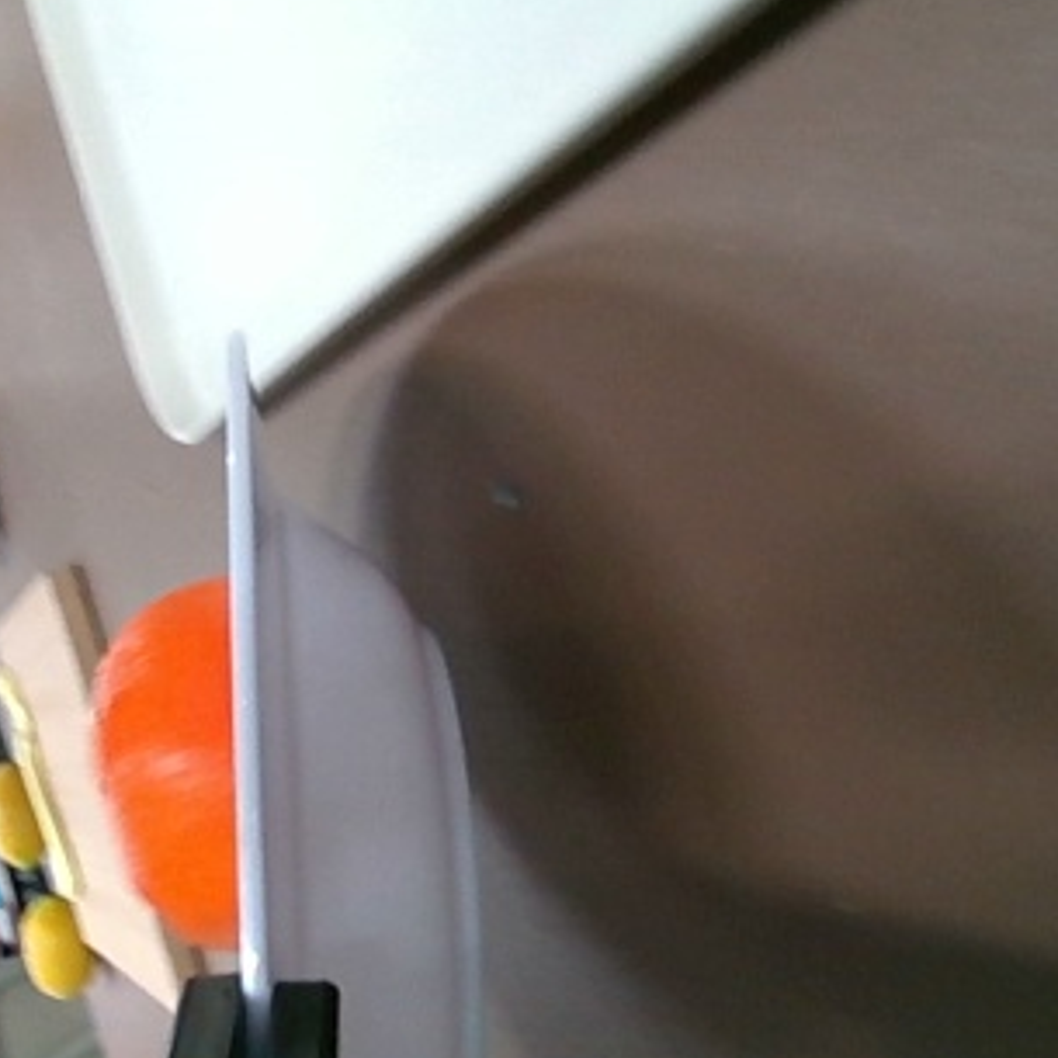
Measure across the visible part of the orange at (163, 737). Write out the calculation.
True span ≈ 5.8 cm
Endpoints: (159, 603), (170, 929)
Apparent span = √((170 - 159)² + (929 - 603)²) = 326 px
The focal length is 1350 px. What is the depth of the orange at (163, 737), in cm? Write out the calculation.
Depth = focal length · true span / apparent span = 1350 · 5.8 / 326 = 24.0 cm
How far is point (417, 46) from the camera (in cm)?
24.1
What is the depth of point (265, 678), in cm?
17.5
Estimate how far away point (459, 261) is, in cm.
25.5
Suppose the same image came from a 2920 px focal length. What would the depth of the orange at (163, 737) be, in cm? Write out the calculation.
Depth = focal length · true span / apparent span = 2920 · 5.8 / 326 = 52.0 cm
